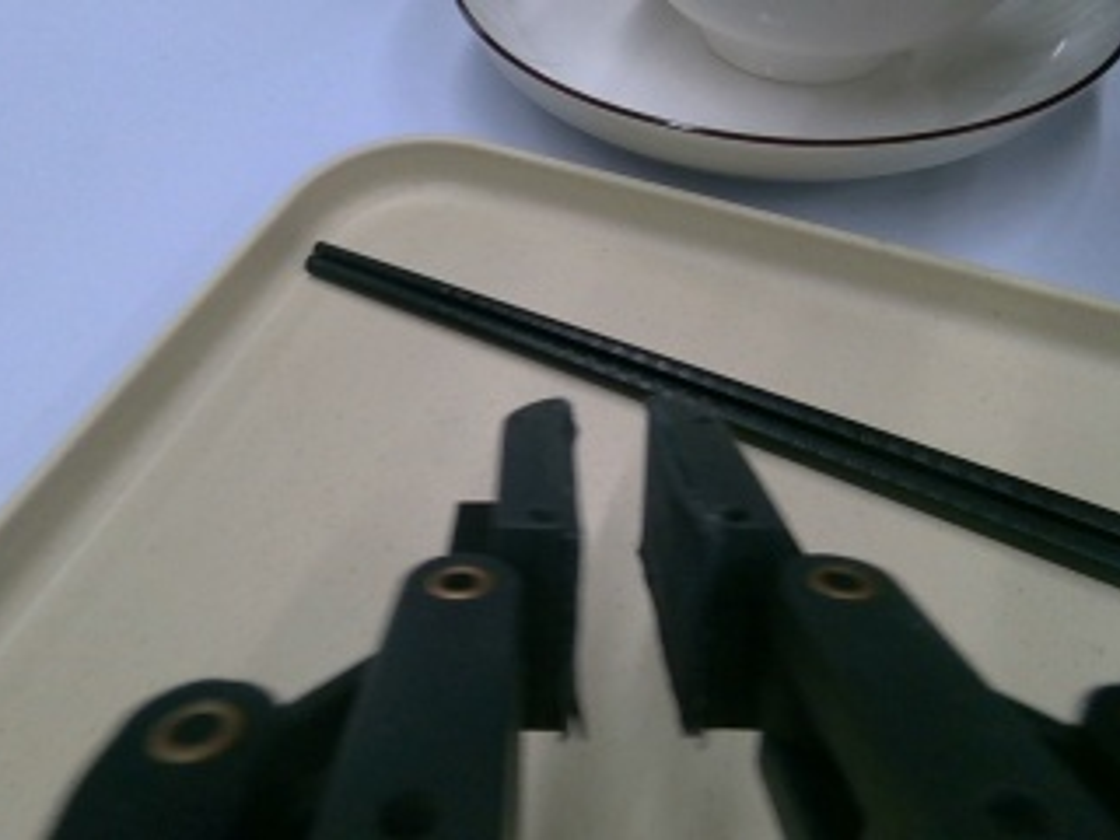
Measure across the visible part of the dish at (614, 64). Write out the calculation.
Real size ≈ 12.1 cm
Edges: (519, 89), (1086, 89)
Apparent size = 1086 - 519 = 567 px
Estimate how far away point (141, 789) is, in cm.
5.2
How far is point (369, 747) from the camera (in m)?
0.05
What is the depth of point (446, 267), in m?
0.18
